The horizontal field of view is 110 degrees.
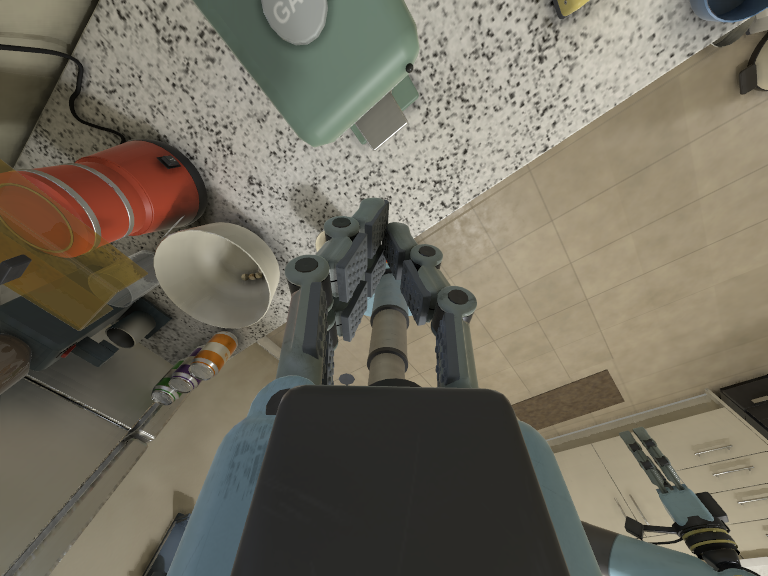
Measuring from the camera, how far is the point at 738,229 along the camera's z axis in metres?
1.41

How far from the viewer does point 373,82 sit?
0.549ft

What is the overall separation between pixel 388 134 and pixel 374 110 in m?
0.02

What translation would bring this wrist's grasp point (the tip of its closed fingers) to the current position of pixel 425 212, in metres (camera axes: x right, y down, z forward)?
(0.083, -0.128, 0.398)

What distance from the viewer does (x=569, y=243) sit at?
149.5cm

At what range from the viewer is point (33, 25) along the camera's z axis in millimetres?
389

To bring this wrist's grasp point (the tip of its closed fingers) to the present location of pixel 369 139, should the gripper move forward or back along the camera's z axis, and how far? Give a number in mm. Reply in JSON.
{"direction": "forward", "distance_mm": 107}

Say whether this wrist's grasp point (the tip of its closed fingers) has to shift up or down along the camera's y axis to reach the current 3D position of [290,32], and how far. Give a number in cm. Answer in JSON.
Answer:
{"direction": "up", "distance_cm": 11.9}

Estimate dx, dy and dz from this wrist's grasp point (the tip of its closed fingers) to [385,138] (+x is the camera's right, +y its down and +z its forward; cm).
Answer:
(0.1, -11.4, 10.6)

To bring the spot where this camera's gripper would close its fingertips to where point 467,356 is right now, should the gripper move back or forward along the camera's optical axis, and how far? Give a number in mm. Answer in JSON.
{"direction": "back", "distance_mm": 57}

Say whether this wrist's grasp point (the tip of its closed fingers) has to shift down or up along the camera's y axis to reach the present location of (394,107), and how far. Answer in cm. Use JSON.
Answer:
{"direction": "up", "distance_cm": 13.5}

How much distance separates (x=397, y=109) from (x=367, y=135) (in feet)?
0.11

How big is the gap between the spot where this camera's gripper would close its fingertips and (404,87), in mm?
409

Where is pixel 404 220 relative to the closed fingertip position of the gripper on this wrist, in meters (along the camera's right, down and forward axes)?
(0.041, -0.114, 0.409)

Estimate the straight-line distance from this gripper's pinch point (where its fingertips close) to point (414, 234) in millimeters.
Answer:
437

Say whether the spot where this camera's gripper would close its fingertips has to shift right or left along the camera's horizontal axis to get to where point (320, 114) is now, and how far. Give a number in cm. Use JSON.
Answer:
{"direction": "left", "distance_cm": 4.1}

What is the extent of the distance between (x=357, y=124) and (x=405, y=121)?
43 mm

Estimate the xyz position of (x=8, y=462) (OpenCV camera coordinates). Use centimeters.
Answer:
(-75.0, 34.9, 54.2)

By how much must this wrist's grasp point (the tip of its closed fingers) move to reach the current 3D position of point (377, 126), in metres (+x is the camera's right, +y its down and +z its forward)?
(-0.006, -0.123, 0.102)

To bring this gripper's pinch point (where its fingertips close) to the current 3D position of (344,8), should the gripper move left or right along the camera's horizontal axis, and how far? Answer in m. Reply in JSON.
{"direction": "left", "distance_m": 0.022}
